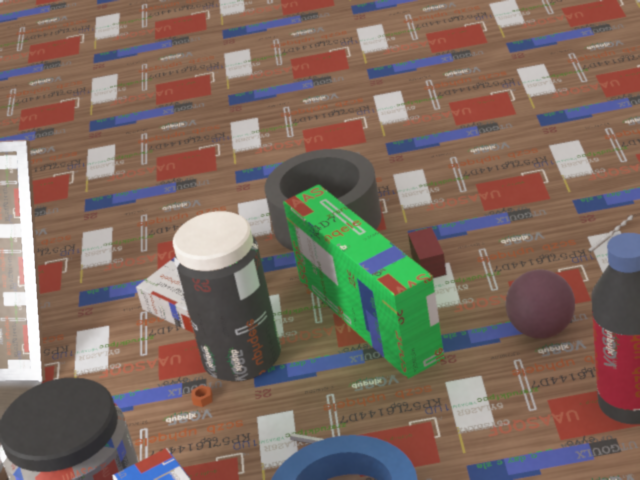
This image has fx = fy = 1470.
**Using depth, how far is the nut at (x=204, y=394) from the block at (x=427, y=252)? (in m) No need to be exact.**
0.2 metres

**Using depth, how far is the box at (x=365, y=280) from the jar at (x=65, y=433)? (in m) No need to be exact.**
0.3 metres

**Using depth, how far is the point at (x=630, y=300) from the point at (x=6, y=111)? (in m) No need to be exact.**
0.9 metres

**Using depth, how far is the point at (x=480, y=19) from the point at (x=350, y=374)? (in m) No need to be exact.**
0.6 metres

**Using depth, how far is the point at (x=329, y=248) from the point at (x=18, y=235)? (in m) No need to be exact.**
0.3 metres

**Okay, the jar at (x=65, y=433) versus the block at (x=427, y=252): which one's closer to the camera?**
The jar

**Along the viewing direction, how far away is the nut at (x=204, y=394)? (in m) No need to be exact.**
1.2 metres

